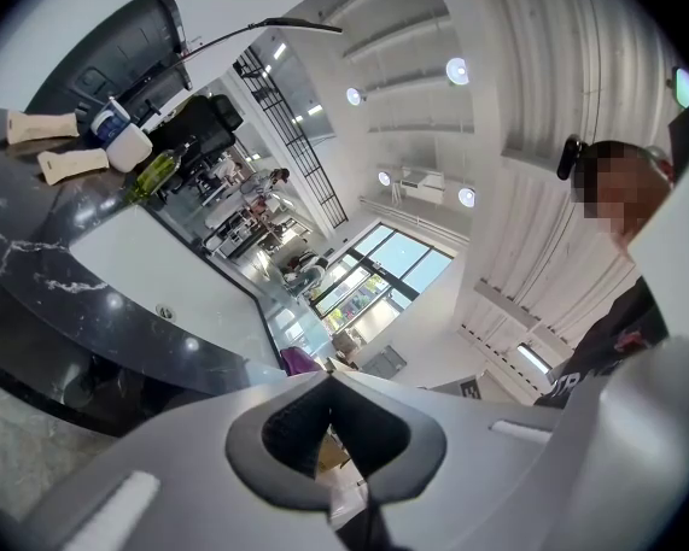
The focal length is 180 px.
- How far is the spot at pixel (170, 209) from me, looking through this camera?
- Roughly 151 cm
- How far is the spot at pixel (333, 258) from me, looking through this camera?
- Roughly 604 cm
- How far is the spot at pixel (437, 138) from me, looking through this camera?
- Roughly 375 cm
- How far is the spot at pixel (302, 132) from me, looking through this camera?
- Roughly 451 cm
- How far is the spot at pixel (410, 186) from me, looking through this camera?
- Roughly 483 cm
- How far is the spot at pixel (391, 248) from me, looking through this camera?
- Roughly 580 cm
- The spot at pixel (176, 189) — depth?
- Roughly 92 cm
- Now find how far the spot at pixel (391, 248) is from the spot at pixel (333, 258).
- Roughly 192 cm
